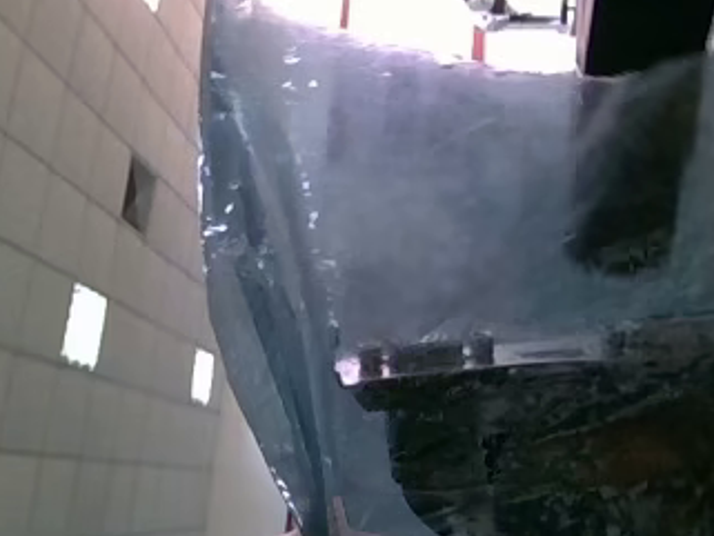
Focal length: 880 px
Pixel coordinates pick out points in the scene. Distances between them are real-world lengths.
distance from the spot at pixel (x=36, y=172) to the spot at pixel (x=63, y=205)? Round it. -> approx. 0.4m
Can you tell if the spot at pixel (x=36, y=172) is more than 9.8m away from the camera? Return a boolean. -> false
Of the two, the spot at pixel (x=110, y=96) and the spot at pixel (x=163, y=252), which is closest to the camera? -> the spot at pixel (x=110, y=96)
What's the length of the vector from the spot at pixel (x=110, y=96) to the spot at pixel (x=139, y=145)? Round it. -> approx. 0.6m
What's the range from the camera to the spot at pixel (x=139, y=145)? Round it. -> approx. 6.4m
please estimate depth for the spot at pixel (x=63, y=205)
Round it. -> approx. 5.4m
